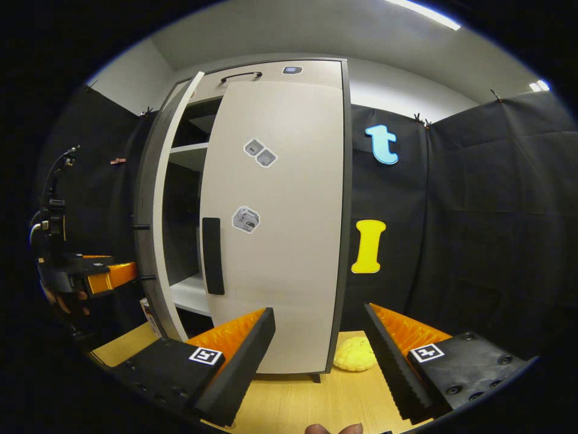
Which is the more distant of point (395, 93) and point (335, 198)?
Point (395, 93)
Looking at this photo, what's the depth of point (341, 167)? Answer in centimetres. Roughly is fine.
Approximately 33 centimeters
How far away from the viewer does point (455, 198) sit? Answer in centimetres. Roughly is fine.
Approximately 70 centimeters
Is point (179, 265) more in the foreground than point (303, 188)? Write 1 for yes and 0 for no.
0
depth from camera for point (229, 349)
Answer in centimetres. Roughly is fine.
Approximately 8 centimeters
